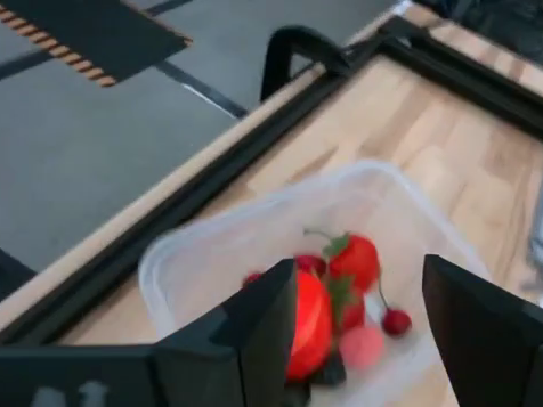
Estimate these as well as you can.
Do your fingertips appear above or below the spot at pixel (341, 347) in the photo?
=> In the photo, the fingertips are above the spot at pixel (341, 347).
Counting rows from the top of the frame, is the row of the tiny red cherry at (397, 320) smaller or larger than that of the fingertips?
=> The row number is larger for the tiny red cherry at (397, 320).
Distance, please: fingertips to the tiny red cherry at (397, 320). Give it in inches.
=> The distance separating the tiny red cherry at (397, 320) from the fingertips is 6.9 inches.
